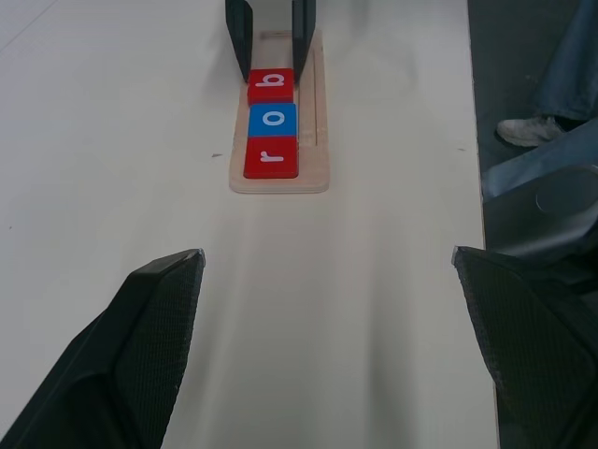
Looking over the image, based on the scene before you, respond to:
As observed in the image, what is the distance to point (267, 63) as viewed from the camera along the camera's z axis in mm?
280

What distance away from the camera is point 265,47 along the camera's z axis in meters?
0.29

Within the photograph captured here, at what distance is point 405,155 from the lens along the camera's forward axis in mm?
232

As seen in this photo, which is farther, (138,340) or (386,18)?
(386,18)

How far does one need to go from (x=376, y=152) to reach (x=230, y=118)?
0.334 ft

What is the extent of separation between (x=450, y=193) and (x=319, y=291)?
0.329ft

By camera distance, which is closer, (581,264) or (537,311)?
(537,311)

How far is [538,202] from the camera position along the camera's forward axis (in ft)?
1.18

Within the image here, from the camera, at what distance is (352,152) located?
0.23 meters

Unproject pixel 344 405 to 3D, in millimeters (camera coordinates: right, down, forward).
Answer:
(20, 77, 159)

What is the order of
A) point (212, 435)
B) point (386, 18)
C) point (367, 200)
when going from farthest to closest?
point (386, 18) → point (367, 200) → point (212, 435)

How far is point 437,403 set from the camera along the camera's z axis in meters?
0.16

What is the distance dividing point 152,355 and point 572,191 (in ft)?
1.28

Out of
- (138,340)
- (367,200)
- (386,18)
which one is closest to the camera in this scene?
(138,340)

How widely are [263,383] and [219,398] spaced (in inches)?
0.82

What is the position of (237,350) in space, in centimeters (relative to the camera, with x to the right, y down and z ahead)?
(-2.9, 5.8, 17.4)

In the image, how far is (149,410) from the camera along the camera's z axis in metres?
0.07

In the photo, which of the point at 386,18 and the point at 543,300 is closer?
the point at 543,300

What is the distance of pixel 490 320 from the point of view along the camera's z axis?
8.5 cm

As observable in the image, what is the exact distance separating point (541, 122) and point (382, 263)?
110.0 cm

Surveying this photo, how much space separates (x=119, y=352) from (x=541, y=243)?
38.3 cm

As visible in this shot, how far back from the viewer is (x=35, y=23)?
341 mm

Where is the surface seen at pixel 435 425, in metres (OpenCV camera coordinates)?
(0.058, 0.084, 0.156)
